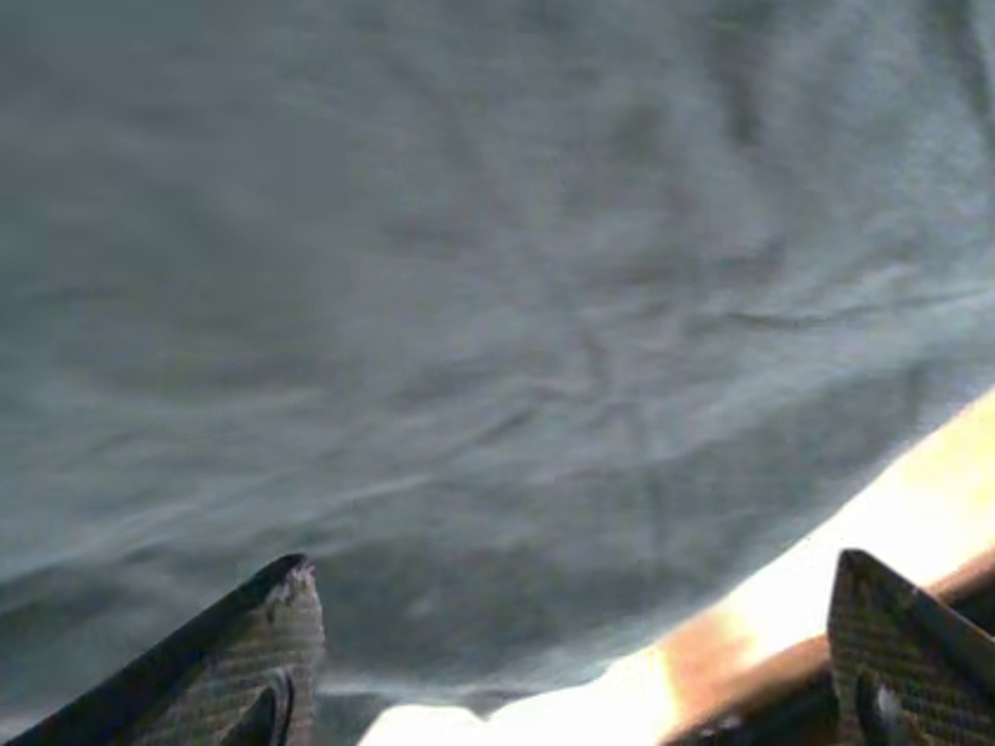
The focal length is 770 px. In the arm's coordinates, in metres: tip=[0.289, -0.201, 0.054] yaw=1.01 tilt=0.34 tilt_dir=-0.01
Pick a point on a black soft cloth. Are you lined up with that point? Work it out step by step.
Black soft cloth: at (439, 240)
Where the gripper would land: (513, 269)
Gap right in the image ≈ -0.013 m
Gap up in the image ≈ 0.007 m
Image right, in the arm's axes = (cos(yaw), sin(yaw)) = (cos(1.01), sin(1.01)) = (0.532, 0.847)
Image up, in the arm's axes = (-sin(yaw), cos(yaw)) = (-0.847, 0.532)
Move = gap right * image right + gap up * image up = -0.013 * (0.532, 0.847) + 0.007 * (-0.847, 0.532) = (-0.013, -0.007) m
Target = tip + move = (0.289, -0.201) + (-0.013, -0.007) = (0.276, -0.208) m
Length of the move = sqrt((-0.013)^2 + (-0.007)^2) = 0.015 m
Lined up (within 0.02 m)? 0.015 < 0.02, so yes
